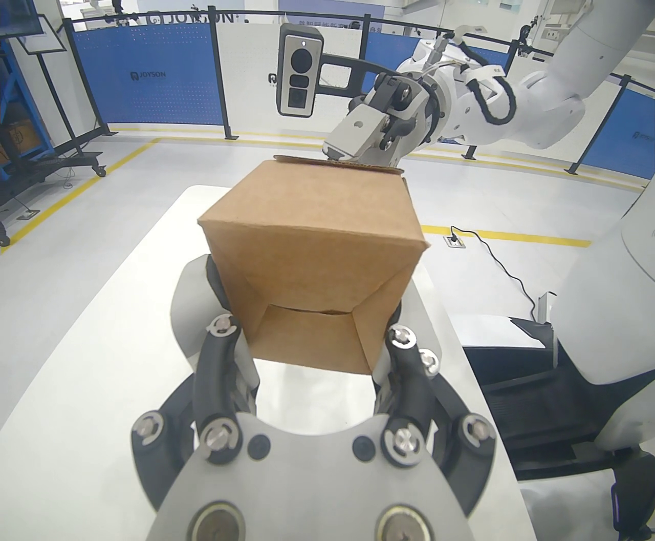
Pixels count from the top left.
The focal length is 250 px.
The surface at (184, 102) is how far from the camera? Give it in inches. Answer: 103.2
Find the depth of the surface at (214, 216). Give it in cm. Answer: 8.6
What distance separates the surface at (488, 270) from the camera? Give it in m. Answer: 1.467
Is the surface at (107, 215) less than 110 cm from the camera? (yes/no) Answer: no
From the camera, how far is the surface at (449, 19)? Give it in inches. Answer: 122.3
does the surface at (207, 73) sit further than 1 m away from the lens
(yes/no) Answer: yes
